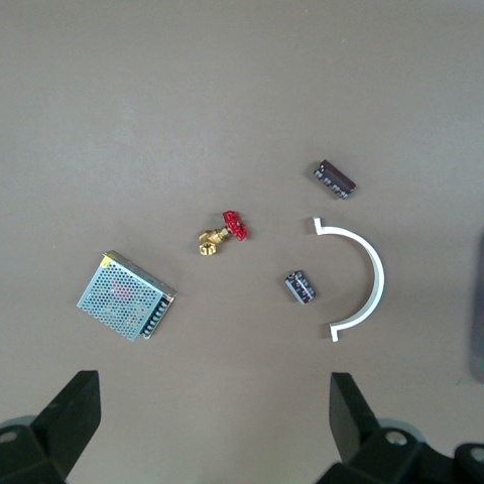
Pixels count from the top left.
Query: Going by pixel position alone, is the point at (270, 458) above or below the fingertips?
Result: In the picture, the point at (270, 458) is below the fingertips.
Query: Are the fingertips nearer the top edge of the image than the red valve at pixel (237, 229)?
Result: No.
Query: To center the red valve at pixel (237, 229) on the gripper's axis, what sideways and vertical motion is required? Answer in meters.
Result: Move the gripper 0.007 m right and 0.050 m up.
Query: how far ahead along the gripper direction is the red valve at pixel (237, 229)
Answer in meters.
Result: About 0.429 m, forward only.
